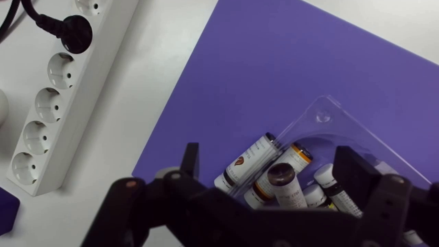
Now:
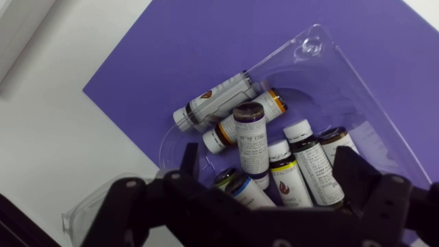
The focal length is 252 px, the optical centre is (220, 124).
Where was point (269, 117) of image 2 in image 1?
[299, 169]
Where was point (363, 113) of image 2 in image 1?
[383, 158]
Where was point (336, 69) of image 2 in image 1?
[349, 129]
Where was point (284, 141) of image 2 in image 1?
[318, 187]
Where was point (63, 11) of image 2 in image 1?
[102, 111]
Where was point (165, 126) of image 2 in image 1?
hidden
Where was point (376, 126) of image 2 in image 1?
[398, 167]
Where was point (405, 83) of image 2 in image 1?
[415, 113]
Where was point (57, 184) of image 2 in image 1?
out of view
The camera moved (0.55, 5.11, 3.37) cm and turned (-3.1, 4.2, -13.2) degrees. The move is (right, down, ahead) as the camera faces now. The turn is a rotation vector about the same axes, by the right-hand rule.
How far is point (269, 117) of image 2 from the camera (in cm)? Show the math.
Same point in image 1: (299, 169)
Lens distortion: small
Without the rotation = (299, 169) rotated by (3.1, -4.2, 13.2) degrees = (268, 169)
Disparity in y = 169 - 117 = 52 px
Pixels from centre = 169 - 124 = 45 px
Depth = (focal length * move down - pixels from centre * move ahead) / disparity = (252 * 5.11 - 45 * 3.37) / 52 = (1287.72 - 151.65) / 52 = 1136.07 / 52 = 21.8 cm
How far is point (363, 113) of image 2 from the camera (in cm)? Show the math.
Same point in image 1: (383, 158)
Lens distortion: small
Without the rotation = (383, 158) rotated by (3.1, -4.2, 13.2) degrees = (347, 176)
Disparity in y = 176 - 113 = 63 px
Pixels from centre = 176 - 124 = 52 px
Depth = (focal length * move down - pixels from centre * move ahead) / disparity = (252 * 5.11 - 52 * 3.37) / 63 = (1287.72 - 175.24) / 63 = 1112.48 / 63 = 17.7 cm
